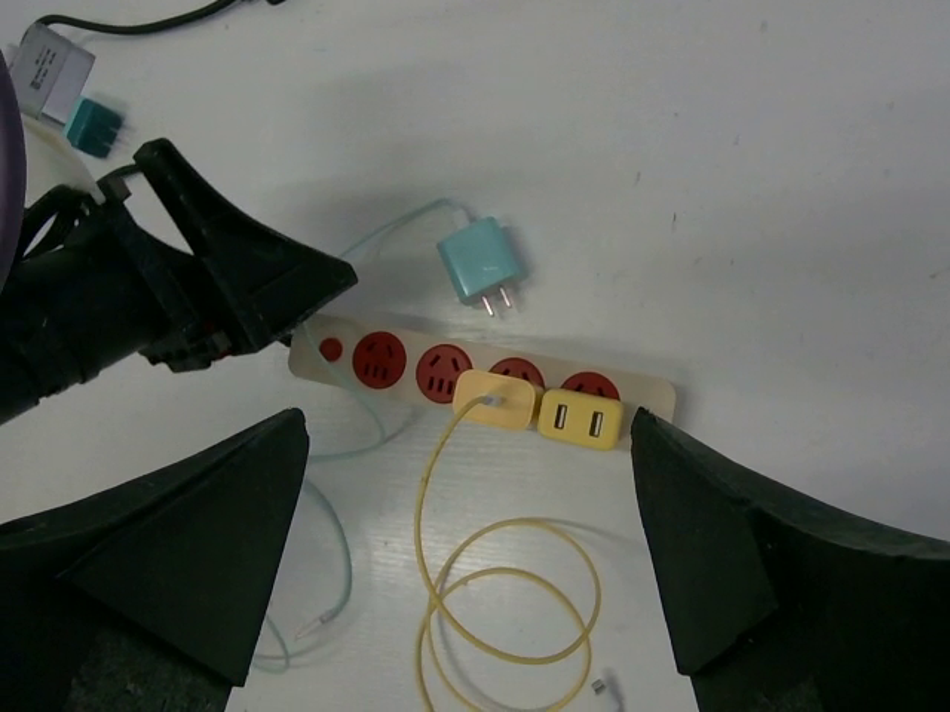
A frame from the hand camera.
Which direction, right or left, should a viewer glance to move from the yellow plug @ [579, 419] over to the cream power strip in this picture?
left

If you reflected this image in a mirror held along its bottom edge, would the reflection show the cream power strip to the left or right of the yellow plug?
left

